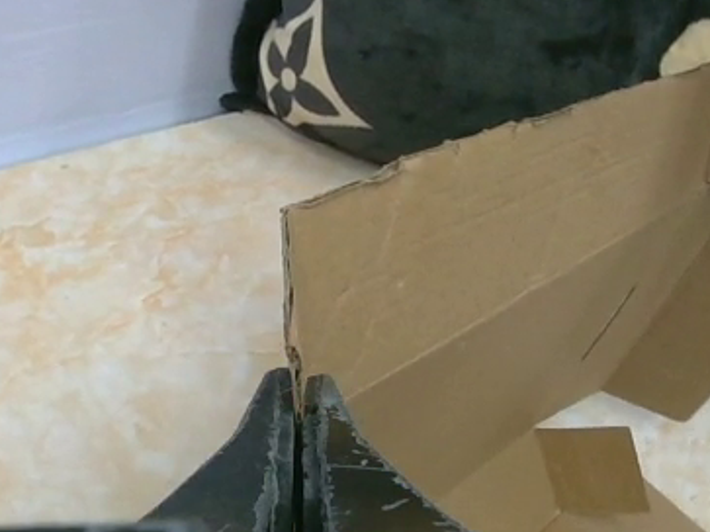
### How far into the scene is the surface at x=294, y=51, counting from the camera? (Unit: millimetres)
618

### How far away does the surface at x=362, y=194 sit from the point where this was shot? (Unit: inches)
7.4

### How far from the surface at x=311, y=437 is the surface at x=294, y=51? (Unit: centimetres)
54.6

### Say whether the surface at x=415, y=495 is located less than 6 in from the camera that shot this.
yes

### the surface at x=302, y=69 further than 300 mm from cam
yes

